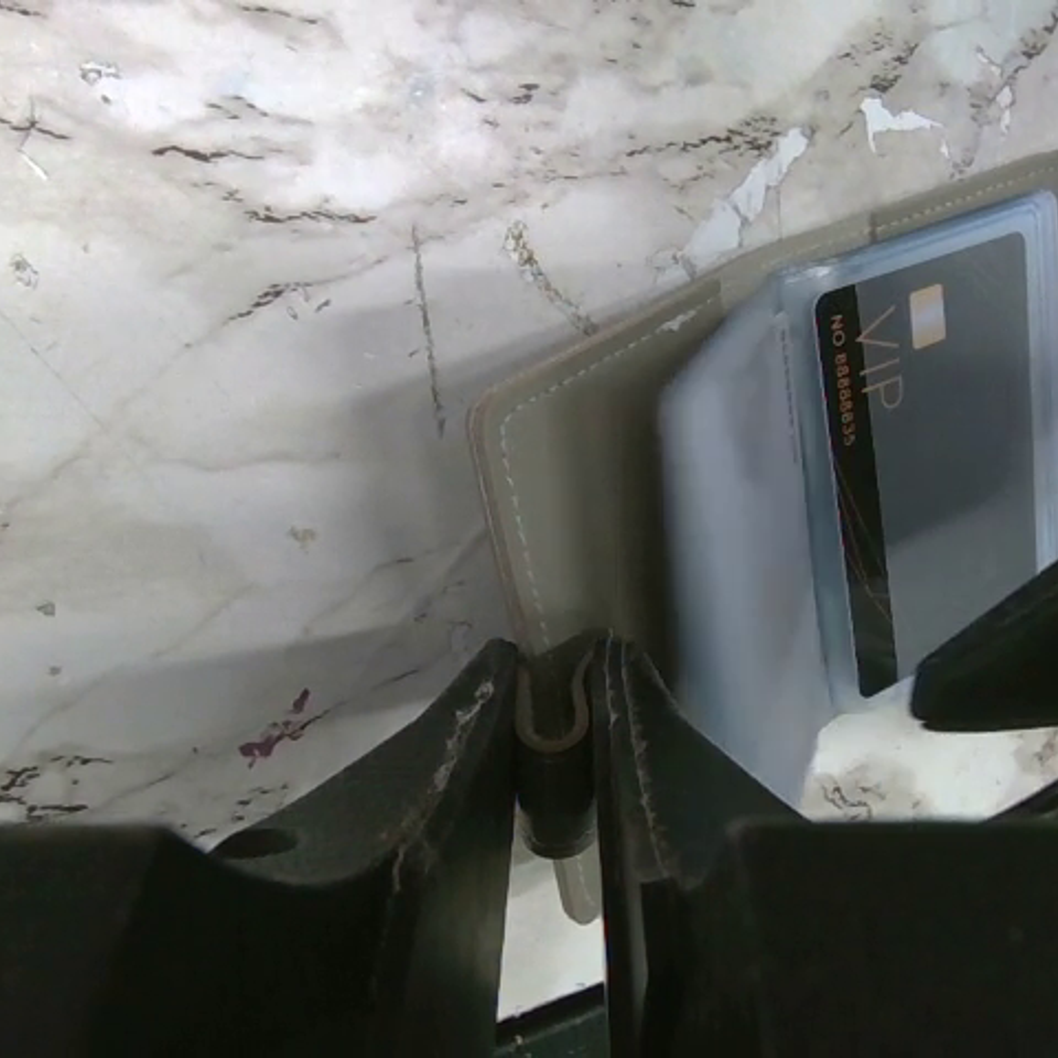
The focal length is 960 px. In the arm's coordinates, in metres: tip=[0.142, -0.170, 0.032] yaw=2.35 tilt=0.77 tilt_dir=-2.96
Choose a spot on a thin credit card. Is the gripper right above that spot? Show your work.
Thin credit card: pixel (920, 331)
Spot straight below the gripper: (561, 660)
Offset right in the picture ≈ 0.079 m
Offset up in the picture ≈ 0.049 m
Picture right, in the arm's axes = (cos(yaw), sin(yaw)) = (cos(2.35), sin(2.35)) = (-0.703, 0.711)
Picture up, in the arm's axes = (-sin(yaw), cos(yaw)) = (-0.711, -0.703)
Move = offset right × picture right + offset up × picture up = 0.079 × (-0.703, 0.711) + 0.049 × (-0.711, -0.703) = (-0.090, 0.022) m
New position = tip + move = (0.142, -0.170) + (-0.090, 0.022) = (0.052, -0.148) m
Length of the move = √((-0.090)² + 0.022²) = 0.093 m
Lined up (within 0.02 m)? 0.093 ≥ 0.02, so no
